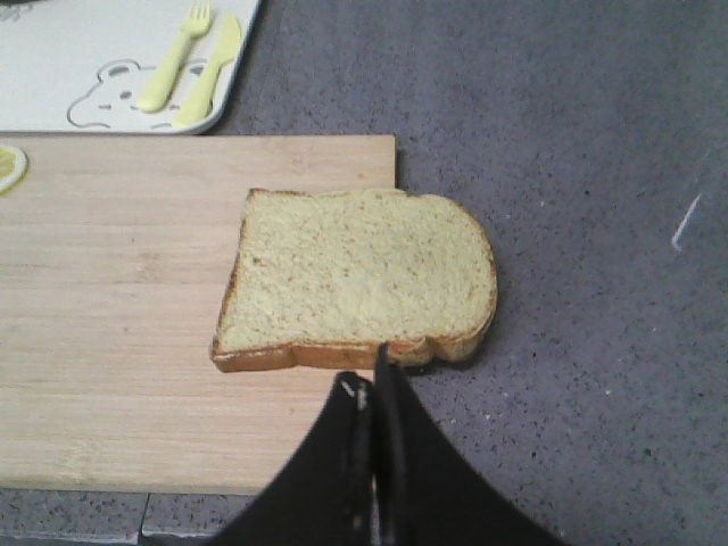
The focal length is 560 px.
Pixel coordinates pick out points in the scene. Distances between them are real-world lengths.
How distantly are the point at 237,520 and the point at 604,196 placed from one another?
13.90 inches

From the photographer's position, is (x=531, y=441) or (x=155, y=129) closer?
(x=531, y=441)

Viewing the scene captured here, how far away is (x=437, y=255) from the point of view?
0.991ft

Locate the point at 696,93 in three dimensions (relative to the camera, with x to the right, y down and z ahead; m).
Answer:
(0.256, -0.126, 0.429)

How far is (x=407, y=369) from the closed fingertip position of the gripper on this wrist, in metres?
0.185

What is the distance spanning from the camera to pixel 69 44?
50.2 cm

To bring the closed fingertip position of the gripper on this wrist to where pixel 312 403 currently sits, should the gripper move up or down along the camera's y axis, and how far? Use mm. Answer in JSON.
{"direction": "down", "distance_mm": 38}

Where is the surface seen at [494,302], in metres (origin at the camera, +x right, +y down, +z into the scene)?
(0.067, 0.021, 0.283)

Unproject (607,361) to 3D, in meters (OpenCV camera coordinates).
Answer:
(0.129, 0.053, 0.294)

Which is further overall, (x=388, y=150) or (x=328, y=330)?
(x=388, y=150)

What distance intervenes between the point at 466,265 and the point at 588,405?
0.299 ft

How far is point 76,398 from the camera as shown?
0.917 feet

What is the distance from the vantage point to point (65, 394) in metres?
0.281

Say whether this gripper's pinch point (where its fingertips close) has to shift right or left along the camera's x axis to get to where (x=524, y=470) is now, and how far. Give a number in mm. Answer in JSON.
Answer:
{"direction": "right", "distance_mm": 73}

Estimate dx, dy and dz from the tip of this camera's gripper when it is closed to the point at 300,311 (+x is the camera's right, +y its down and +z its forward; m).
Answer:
(-0.033, -0.006, 0.168)

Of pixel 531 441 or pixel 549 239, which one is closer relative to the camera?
pixel 531 441

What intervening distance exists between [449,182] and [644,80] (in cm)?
19.4

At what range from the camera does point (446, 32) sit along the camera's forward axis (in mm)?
500

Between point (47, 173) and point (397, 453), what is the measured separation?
0.378 meters

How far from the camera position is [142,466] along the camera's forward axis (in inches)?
10.11

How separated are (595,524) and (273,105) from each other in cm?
35.2

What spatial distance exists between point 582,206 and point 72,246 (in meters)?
0.318

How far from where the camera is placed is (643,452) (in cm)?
26.5

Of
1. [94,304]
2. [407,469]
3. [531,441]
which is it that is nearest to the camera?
[407,469]

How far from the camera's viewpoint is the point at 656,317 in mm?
309

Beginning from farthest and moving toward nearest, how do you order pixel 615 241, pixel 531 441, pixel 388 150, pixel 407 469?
pixel 388 150, pixel 615 241, pixel 531 441, pixel 407 469

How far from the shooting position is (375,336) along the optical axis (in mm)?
274
